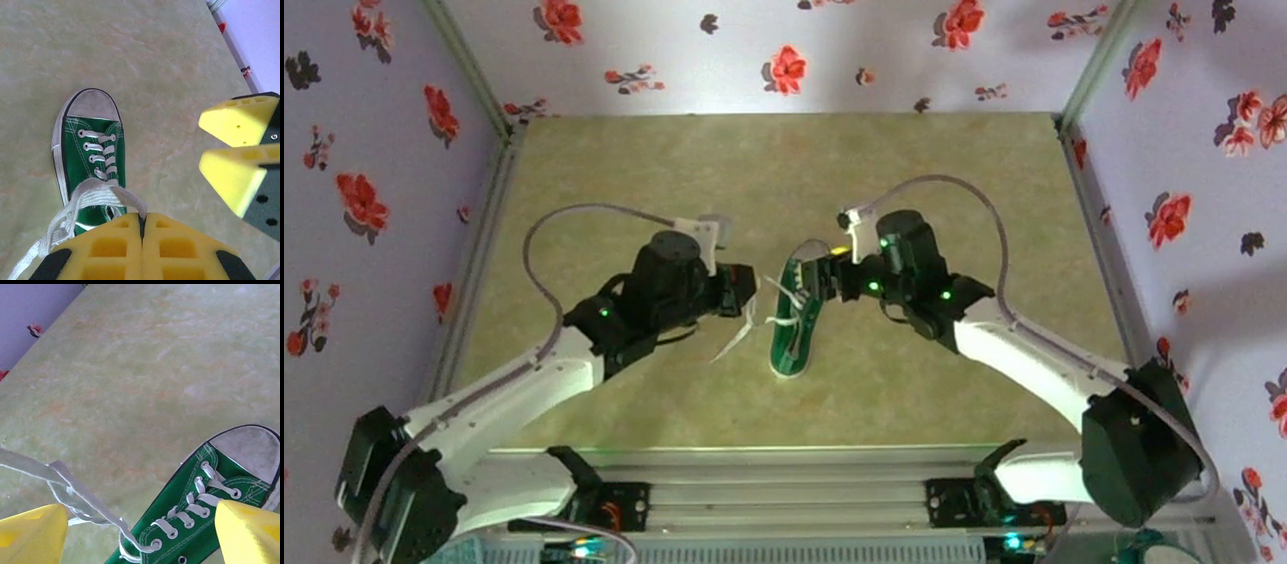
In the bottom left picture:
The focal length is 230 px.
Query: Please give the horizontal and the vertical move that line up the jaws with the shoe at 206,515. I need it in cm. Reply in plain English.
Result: Aligning the claw with the shoe at 206,515 in the gripper frame takes 5.9 centimeters to the right and 8.4 centimeters down.
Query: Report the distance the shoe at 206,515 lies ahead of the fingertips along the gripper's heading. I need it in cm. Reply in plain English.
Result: In the gripper's forward direction, the gap from the tips to the shoe at 206,515 measures 7.8 centimeters.
